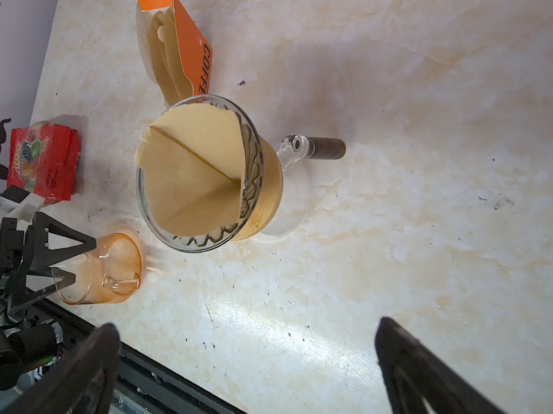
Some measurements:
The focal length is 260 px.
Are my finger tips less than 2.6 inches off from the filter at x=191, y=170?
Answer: No.
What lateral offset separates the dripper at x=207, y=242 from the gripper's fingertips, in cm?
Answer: 2.5 centimeters left.
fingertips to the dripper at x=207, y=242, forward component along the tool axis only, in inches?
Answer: Approximately 3.2 inches.
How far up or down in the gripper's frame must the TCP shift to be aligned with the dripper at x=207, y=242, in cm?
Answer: 2.4 centimeters down.
